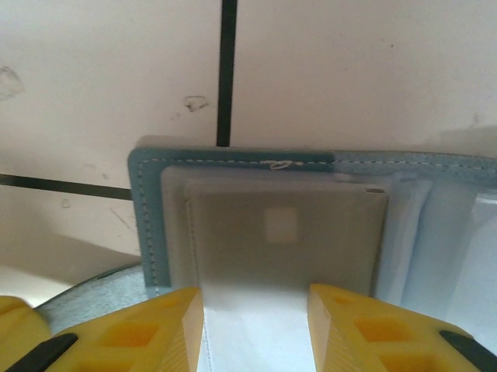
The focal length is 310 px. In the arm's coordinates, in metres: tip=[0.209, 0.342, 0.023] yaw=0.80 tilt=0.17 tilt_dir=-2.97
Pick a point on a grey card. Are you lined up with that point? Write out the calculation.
Grey card: pixel (283, 232)
Going straight down, the gripper lands at: (256, 294)
Gap right in the picture ≈ 0.009 m
Gap up in the picture ≈ 0.023 m
Picture right, in the arm's axes = (cos(yaw), sin(yaw)) = (cos(0.80), sin(0.80)) = (0.697, 0.717)
Picture up, in the arm's axes = (-sin(yaw), cos(yaw)) = (-0.717, 0.697)
Move = gap right × picture right + gap up × picture up = 0.009 × (0.697, 0.717) + 0.023 × (-0.717, 0.697) = (-0.010, 0.022) m
Goal = tip + move = (0.209, 0.342) + (-0.010, 0.022) = (0.199, 0.364) m
Distance to move = √((-0.010)² + 0.022²) = 0.024 m
Lined up (within 0.02 m)? 0.024 ≥ 0.02, so no
